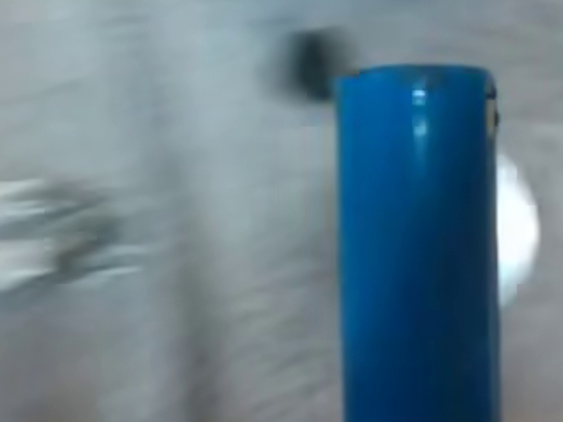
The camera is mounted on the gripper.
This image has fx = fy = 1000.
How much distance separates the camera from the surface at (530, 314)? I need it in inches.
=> 9.3 inches
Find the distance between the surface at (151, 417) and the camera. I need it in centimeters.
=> 25.5 centimeters
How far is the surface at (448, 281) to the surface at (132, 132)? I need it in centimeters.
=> 18.5 centimeters
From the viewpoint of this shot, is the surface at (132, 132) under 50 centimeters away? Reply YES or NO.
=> YES
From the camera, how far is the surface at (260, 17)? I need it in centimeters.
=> 24.6 centimeters
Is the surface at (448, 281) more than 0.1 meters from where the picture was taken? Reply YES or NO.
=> NO
